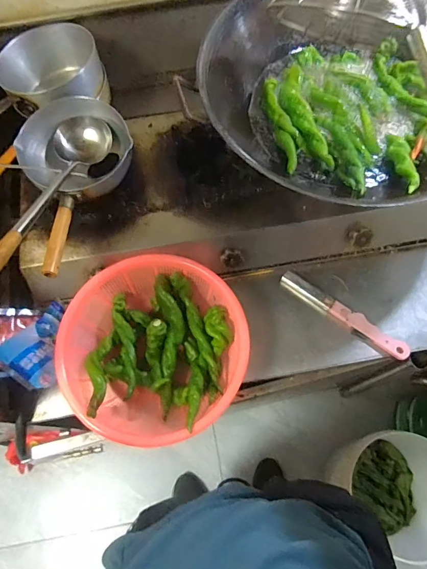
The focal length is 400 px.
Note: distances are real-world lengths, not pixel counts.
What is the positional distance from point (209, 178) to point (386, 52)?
41.7 cm

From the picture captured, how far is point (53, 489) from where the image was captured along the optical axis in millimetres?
1425

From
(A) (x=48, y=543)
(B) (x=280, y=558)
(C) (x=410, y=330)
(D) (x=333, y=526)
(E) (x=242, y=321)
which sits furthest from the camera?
(A) (x=48, y=543)

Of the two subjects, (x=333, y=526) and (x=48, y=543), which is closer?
(x=333, y=526)

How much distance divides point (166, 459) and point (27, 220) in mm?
1107

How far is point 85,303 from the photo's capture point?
0.717 metres

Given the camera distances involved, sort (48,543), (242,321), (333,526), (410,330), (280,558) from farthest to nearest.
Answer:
(48,543)
(410,330)
(242,321)
(333,526)
(280,558)

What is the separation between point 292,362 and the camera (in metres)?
0.778

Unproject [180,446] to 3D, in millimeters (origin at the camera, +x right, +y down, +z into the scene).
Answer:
(-118, 581, 1430)

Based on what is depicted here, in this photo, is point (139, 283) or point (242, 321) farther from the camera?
point (139, 283)

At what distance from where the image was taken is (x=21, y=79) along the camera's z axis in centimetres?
88.8

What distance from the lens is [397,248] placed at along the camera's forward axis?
2.795 feet

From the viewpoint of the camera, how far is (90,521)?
1.417 meters

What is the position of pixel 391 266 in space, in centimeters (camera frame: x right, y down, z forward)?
(37.6, -3.8, 84.1)

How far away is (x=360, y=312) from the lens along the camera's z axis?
79.0 centimetres

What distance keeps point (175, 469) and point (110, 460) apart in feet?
0.802

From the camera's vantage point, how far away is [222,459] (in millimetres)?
1376

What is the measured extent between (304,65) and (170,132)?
0.302 m

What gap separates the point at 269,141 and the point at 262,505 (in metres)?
0.605

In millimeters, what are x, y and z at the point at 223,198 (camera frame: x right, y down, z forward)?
(20, -173, 804)

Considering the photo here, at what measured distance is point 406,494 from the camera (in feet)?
4.088

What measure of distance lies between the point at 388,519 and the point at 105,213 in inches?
47.04
